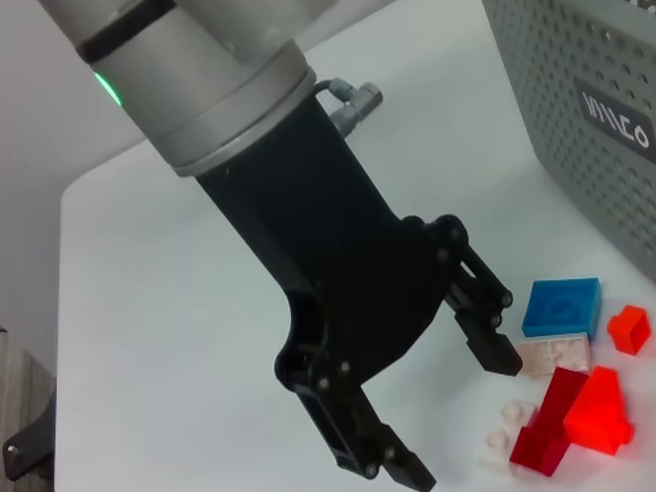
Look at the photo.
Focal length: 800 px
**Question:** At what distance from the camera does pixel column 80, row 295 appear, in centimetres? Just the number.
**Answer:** 58.7

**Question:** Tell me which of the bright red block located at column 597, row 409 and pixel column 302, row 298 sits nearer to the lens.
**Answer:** pixel column 302, row 298

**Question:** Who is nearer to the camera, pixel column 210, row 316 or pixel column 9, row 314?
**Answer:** pixel column 210, row 316

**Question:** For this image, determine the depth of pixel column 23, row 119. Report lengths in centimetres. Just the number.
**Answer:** 68.3

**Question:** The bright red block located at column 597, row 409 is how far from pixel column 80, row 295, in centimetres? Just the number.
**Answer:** 39.2

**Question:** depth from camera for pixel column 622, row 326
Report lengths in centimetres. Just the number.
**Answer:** 34.4

